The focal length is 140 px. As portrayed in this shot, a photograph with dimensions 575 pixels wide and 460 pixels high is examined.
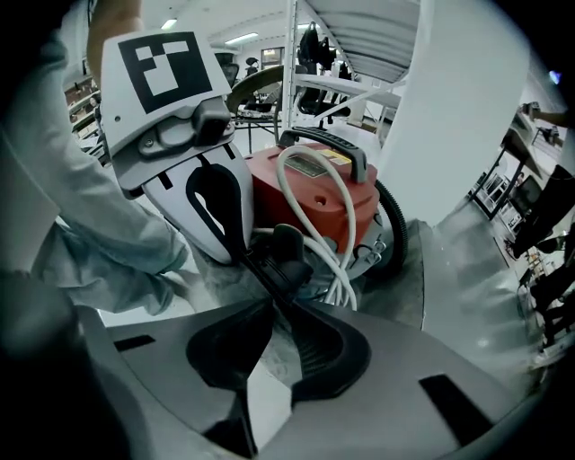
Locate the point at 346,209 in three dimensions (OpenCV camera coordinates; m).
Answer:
(0.065, -0.022, 0.136)

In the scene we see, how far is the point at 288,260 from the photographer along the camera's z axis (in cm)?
13.7

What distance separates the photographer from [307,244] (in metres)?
0.139

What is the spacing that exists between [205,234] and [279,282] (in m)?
0.087

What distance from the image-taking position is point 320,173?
16.7 cm

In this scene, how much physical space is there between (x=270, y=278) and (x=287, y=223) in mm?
61

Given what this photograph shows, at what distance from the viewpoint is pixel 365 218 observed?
15.5 centimetres

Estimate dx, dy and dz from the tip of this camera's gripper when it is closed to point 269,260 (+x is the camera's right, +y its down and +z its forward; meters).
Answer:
(-0.009, -0.021, 0.034)

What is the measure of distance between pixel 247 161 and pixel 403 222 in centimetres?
37.6

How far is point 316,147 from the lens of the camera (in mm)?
240

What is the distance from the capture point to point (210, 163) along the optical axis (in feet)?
0.353

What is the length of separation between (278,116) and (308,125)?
3.954ft

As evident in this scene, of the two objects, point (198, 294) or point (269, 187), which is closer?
point (269, 187)

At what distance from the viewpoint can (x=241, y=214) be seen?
0.446 ft

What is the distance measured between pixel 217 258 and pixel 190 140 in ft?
0.357

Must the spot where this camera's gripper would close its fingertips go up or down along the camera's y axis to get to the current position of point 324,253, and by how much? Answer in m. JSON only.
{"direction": "up", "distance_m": 0.029}

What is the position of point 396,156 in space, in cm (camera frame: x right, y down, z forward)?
(28.4, -18.9, 26.3)

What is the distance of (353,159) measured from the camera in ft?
0.467

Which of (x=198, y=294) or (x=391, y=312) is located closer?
(x=391, y=312)

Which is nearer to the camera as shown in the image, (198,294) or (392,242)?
(392,242)

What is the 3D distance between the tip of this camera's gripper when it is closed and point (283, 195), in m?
0.091

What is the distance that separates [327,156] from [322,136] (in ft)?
0.200

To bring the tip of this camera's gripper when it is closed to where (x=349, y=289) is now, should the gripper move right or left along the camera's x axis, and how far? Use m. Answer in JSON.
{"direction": "right", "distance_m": 0.086}

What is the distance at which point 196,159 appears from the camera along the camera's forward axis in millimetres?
98

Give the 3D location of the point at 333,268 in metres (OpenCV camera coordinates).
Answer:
(0.052, 0.040, 0.138)

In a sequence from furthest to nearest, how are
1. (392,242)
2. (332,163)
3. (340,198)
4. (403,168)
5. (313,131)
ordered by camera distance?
(392,242), (403,168), (332,163), (313,131), (340,198)

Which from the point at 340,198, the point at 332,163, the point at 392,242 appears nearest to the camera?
the point at 340,198
